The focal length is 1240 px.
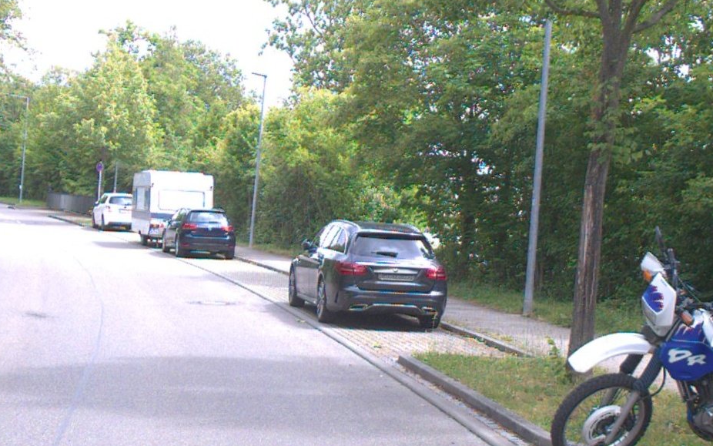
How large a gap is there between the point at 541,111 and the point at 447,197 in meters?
9.14

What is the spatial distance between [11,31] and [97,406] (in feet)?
58.5

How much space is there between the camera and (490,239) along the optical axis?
1053 inches

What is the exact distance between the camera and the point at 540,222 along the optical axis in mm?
25358

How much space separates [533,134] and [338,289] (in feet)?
22.3

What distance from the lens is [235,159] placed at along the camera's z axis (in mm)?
48929

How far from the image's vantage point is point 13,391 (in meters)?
10.7

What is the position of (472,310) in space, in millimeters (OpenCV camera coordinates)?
(1979, 1415, 21488)

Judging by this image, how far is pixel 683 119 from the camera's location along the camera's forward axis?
17.9 m

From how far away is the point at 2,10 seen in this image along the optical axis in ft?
88.4

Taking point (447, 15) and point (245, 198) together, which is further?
point (245, 198)

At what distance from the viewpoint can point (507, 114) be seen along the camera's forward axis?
25.2m

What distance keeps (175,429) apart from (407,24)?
63.3 ft

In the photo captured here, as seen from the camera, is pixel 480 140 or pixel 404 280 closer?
pixel 404 280

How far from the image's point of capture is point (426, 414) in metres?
10.0

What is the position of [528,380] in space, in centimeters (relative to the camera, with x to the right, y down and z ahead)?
(156, 136, 1145)

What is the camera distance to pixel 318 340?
626 inches

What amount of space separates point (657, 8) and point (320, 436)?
18.1 ft

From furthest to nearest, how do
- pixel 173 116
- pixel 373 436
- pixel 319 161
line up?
pixel 173 116 → pixel 319 161 → pixel 373 436

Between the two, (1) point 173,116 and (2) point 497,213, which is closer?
(2) point 497,213

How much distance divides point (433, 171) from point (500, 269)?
253 cm

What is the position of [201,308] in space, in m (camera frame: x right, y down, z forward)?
(-2.55, 1.33, 20.29)

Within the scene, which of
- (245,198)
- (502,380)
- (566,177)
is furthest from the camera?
(245,198)
